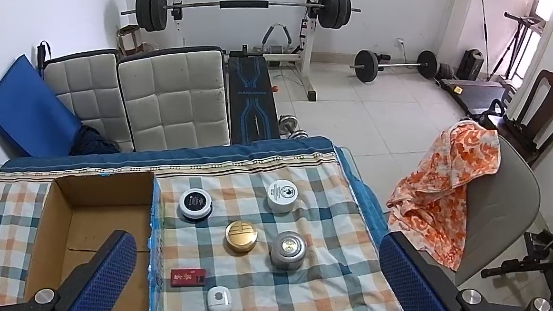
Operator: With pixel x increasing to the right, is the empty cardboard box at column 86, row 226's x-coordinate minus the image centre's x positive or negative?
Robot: negative
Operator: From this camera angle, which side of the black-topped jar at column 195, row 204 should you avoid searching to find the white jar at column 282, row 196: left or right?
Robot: left
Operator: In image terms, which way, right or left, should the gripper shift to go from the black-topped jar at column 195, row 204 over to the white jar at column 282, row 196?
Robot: right
